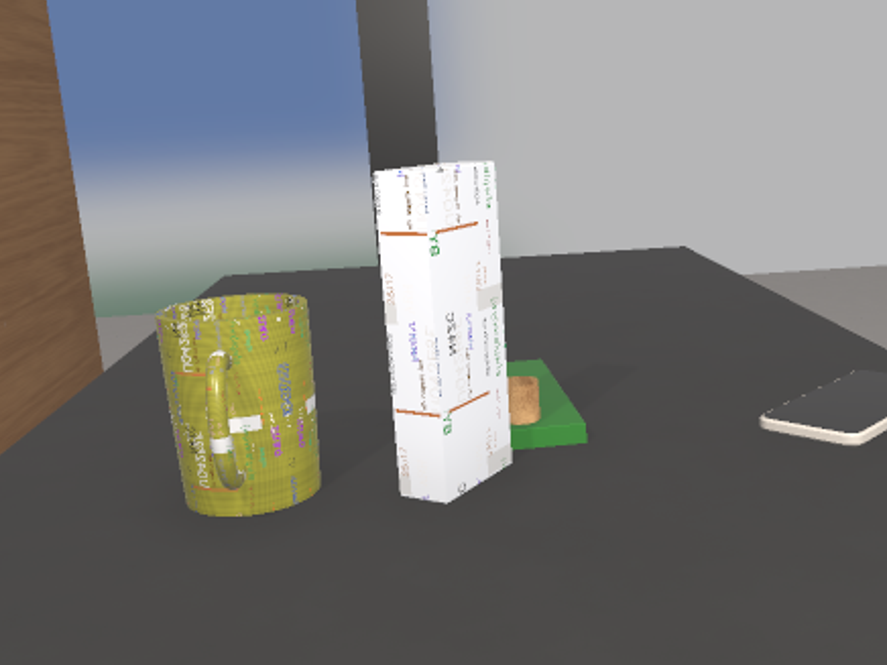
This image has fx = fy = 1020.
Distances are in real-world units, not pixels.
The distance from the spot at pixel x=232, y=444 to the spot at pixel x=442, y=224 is 6.3 inches.
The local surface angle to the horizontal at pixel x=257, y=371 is 89 deg.
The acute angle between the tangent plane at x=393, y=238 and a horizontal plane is 90 deg.
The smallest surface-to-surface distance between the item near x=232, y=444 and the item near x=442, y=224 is 1.9 inches.
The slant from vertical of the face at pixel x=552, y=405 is 90 deg.
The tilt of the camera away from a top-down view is 78 deg.
